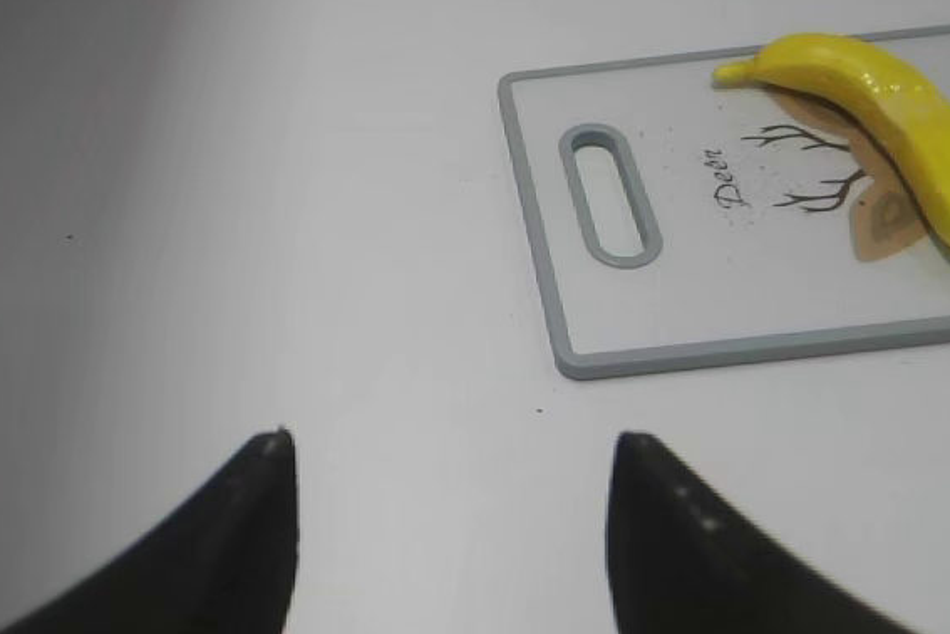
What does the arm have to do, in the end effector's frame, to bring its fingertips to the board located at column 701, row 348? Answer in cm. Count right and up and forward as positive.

12.1, -9.5, 25.1

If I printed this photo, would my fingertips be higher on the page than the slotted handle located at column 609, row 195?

no

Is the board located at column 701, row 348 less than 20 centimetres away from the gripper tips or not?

no

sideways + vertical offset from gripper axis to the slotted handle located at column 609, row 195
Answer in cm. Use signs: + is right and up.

9.2, -4.6

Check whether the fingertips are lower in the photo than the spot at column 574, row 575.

no

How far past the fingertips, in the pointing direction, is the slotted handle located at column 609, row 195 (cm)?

34.5

